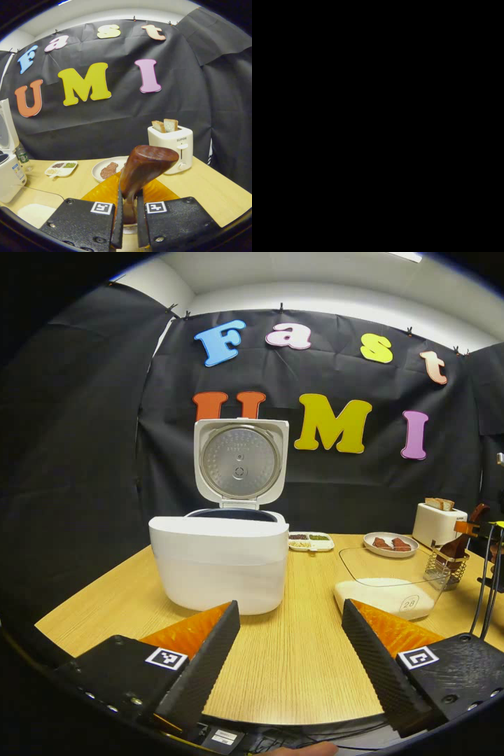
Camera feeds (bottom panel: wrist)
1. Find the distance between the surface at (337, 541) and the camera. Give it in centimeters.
It's about 70.4 cm away.
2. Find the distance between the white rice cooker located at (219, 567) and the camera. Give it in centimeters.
It's about 30.2 cm away.
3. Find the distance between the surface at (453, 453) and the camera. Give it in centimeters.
It's about 70.0 cm away.
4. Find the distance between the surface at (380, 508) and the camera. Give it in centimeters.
It's about 86.8 cm away.
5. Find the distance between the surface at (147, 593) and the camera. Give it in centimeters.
It's about 37.4 cm away.
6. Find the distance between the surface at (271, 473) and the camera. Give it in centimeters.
It's about 52.9 cm away.
